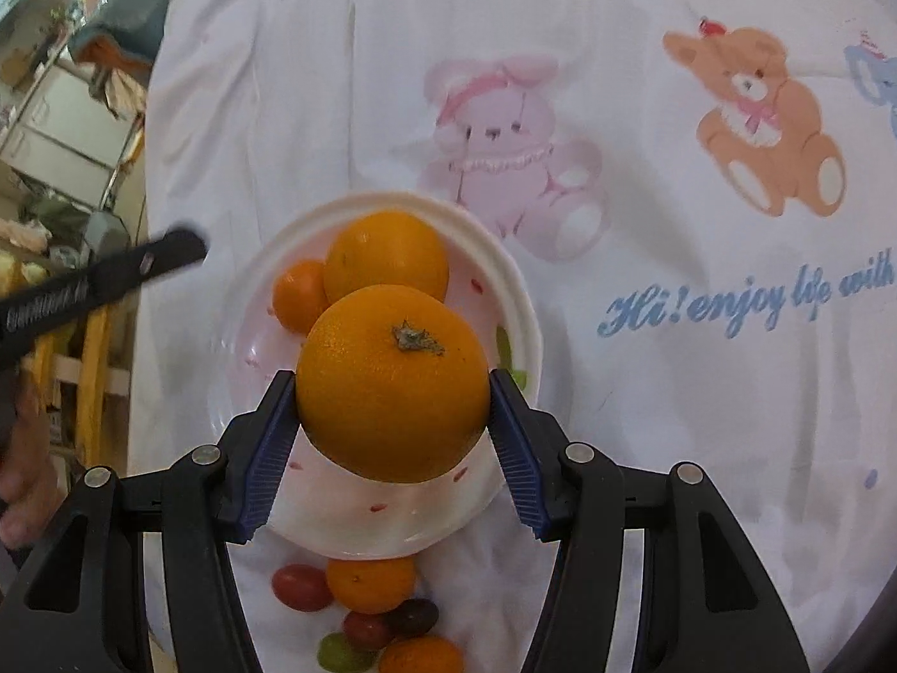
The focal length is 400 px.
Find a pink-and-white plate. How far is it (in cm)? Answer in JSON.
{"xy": [338, 514], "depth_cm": 17.8}
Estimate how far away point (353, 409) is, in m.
0.10
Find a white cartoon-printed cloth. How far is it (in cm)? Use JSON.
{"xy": [655, 66], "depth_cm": 16.4}
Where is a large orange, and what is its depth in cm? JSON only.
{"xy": [392, 387], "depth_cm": 9.6}
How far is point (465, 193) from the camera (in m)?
0.21
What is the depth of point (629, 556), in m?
0.11
